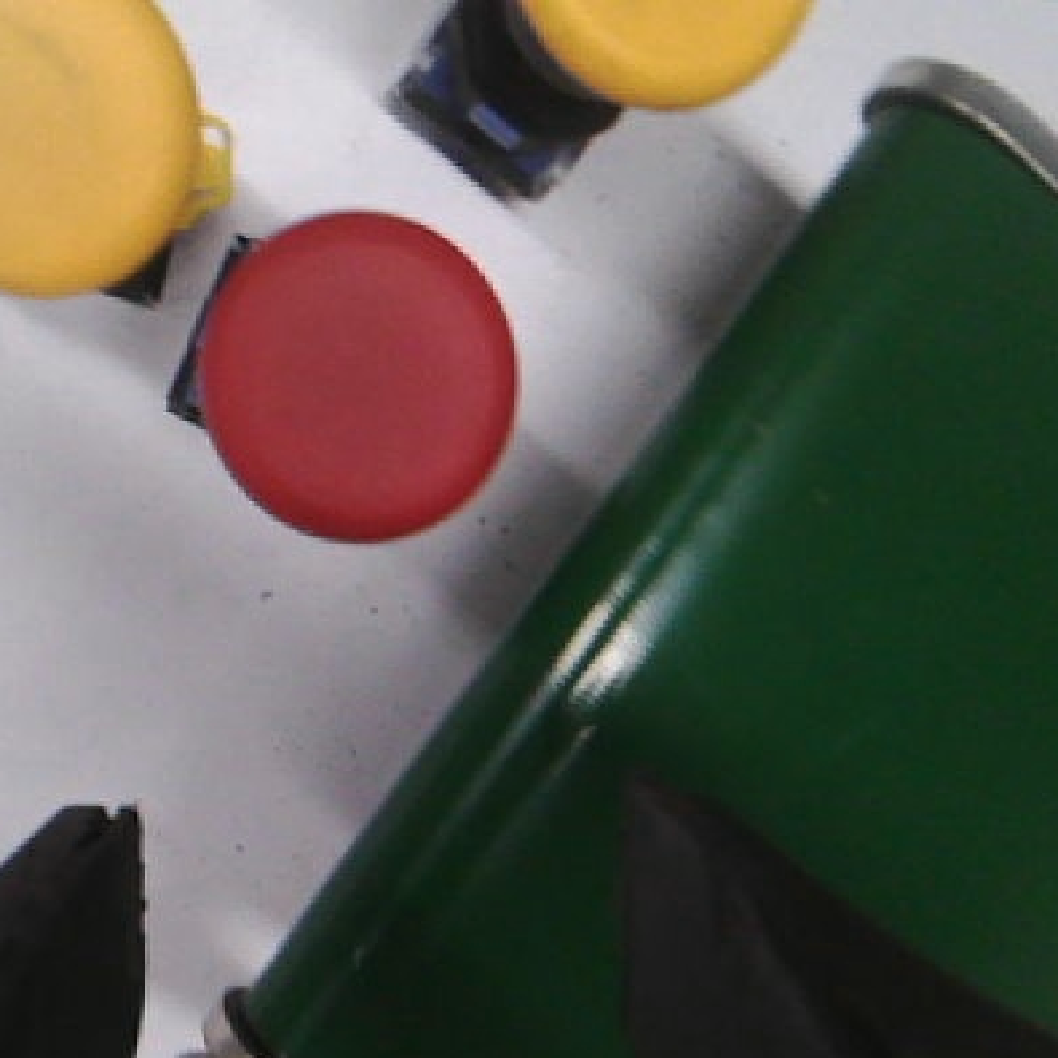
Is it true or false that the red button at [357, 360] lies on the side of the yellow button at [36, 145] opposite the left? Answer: True.
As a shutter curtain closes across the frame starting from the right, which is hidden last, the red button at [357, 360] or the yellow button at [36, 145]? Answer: The yellow button.
